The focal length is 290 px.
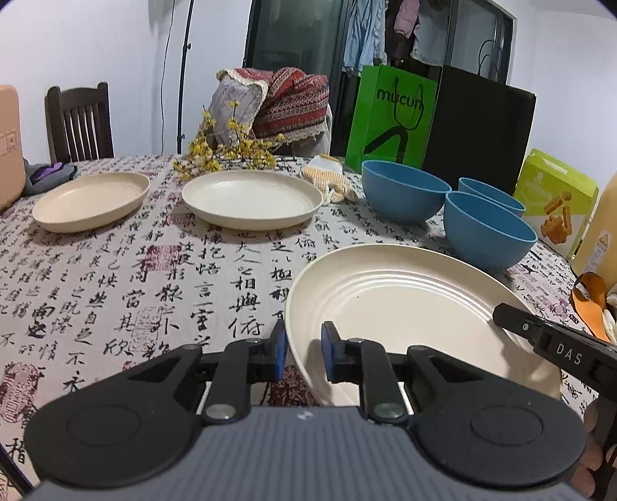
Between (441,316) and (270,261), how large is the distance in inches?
6.89

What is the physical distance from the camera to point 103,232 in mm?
300

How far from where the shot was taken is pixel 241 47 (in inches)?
59.35

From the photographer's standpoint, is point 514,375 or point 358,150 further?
point 358,150

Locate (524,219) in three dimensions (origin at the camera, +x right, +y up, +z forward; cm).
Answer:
(54.2, 9.1, 56.2)

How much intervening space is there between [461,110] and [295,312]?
26.84 inches

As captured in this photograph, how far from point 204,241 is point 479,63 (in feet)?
9.584

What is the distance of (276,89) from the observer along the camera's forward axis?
0.959 meters

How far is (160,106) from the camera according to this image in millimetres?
1512

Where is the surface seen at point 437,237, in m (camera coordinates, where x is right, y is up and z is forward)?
(0.205, 0.030, 0.417)

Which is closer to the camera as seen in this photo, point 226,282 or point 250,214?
point 226,282

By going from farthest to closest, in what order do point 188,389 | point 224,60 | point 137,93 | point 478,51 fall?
point 478,51, point 224,60, point 137,93, point 188,389

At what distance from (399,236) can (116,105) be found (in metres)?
1.422

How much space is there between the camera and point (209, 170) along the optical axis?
492mm

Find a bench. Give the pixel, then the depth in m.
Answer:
(116, 277), 0.237 m

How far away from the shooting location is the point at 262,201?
428mm

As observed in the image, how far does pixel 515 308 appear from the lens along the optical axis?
185 mm

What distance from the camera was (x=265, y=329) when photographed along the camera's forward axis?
0.713ft

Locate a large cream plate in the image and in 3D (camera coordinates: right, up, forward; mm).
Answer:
(405, 308), at (79, -41, 219)
